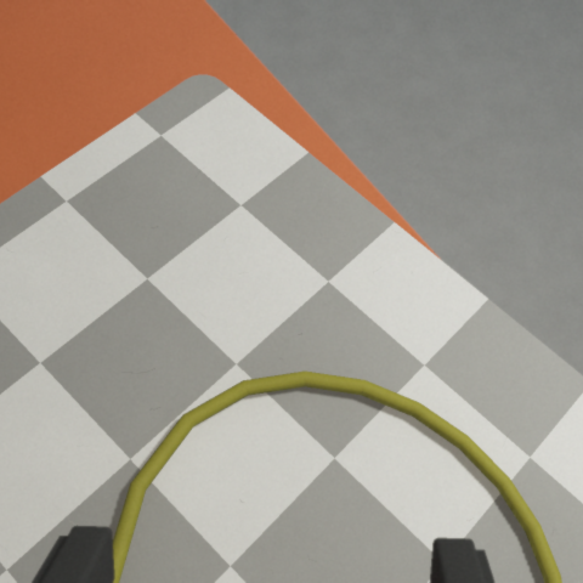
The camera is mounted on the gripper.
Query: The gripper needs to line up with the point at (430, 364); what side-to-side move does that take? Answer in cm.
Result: Right: 5.5 cm.
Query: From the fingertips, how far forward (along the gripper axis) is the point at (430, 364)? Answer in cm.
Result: 17.1 cm.
